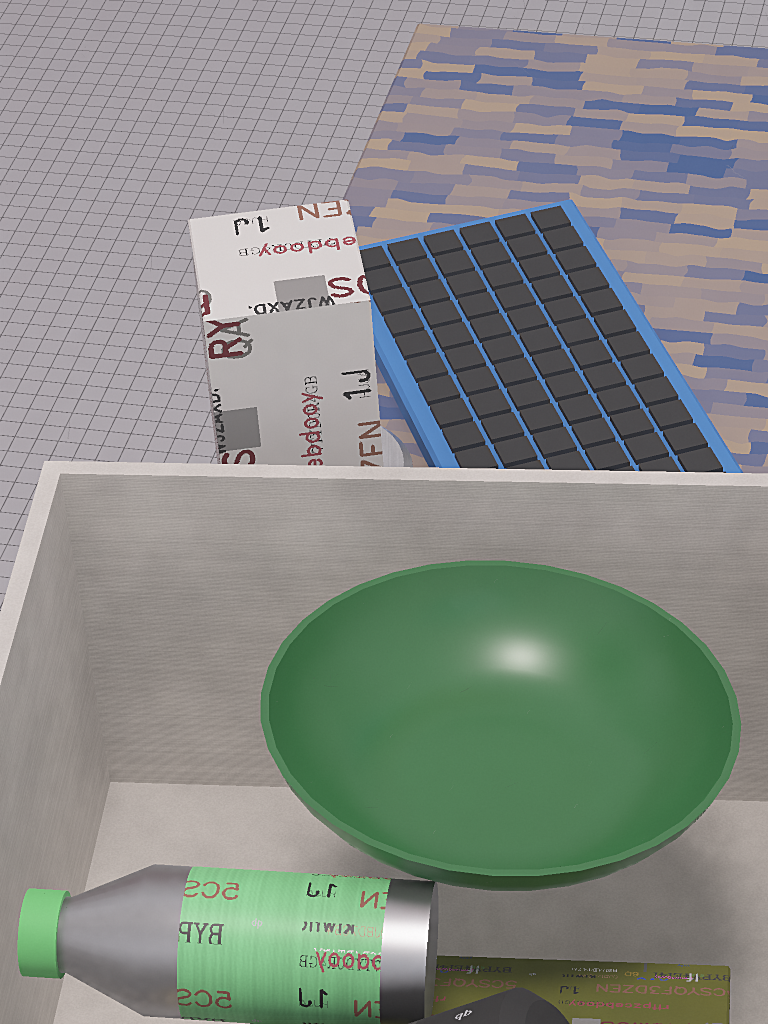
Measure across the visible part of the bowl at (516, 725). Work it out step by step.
Real span ~ 16.8 cm
Edges: (262, 725), (740, 725)
Span in pixels = 740 - 262 = 478 px
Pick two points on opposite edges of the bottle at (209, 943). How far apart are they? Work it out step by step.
Real span ~ 14.2 cm
Edges: (18, 932), (436, 957)
Span in pixels = sqrt((436 - 18)**2 + (957 - 932)**2) = 419 px
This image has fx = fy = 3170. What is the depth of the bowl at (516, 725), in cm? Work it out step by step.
Distance = focal length * real span / span in pixels = 3170 * 16.8 / 478 = 111.4 cm
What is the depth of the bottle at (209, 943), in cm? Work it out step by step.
Distance = focal length * real span / span in pixels = 3170 * 14.2 / 419 = 107.4 cm
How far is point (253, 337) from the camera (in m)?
1.234
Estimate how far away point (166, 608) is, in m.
1.262
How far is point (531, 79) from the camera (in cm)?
173.4
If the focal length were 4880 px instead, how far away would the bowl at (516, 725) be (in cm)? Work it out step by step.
Distance = focal length * real span / span in pixels = 4880 * 16.8 / 478 = 171.5 cm
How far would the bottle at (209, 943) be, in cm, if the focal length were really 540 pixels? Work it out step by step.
Distance = focal length * real span / span in pixels = 540 * 14.2 / 419 = 18.3 cm
